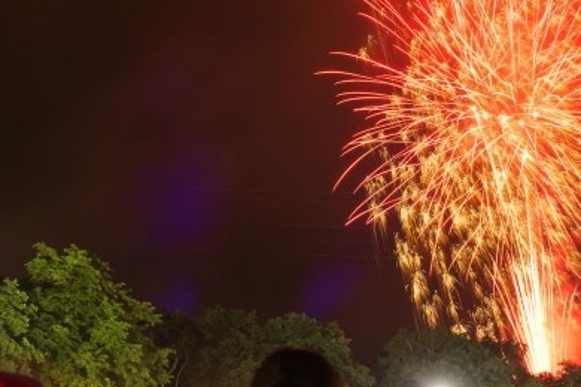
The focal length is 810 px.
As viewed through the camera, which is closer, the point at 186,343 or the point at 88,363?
the point at 88,363

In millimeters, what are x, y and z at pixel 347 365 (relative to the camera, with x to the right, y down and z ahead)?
(4628, 14060, 66502)

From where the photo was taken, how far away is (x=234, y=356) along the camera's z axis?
60127 millimetres

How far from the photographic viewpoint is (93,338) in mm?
40308

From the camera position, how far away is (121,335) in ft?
135

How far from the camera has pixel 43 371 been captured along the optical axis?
38169 millimetres

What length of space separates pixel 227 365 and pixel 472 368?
22399mm

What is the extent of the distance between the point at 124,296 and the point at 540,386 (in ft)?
140

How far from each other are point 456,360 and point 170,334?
81.1 feet

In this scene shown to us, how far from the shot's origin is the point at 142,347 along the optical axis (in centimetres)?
4220

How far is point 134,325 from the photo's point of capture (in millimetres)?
44425

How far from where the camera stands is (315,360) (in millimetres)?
2321

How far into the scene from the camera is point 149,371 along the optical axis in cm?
4398

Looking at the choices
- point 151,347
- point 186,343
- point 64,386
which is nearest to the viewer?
point 64,386

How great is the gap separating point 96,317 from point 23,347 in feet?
17.8

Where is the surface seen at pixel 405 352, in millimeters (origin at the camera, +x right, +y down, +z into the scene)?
(10160, 14066, 72349)

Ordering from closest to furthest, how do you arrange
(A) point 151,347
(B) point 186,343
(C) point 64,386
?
(C) point 64,386 → (A) point 151,347 → (B) point 186,343

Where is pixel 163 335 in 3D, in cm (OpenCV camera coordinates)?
(-989, 1103, 6250)

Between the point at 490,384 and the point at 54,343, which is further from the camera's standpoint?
the point at 490,384

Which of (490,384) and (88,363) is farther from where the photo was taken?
(490,384)

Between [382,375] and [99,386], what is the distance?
3985 cm

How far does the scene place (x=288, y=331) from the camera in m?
66.2

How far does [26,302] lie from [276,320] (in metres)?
31.6
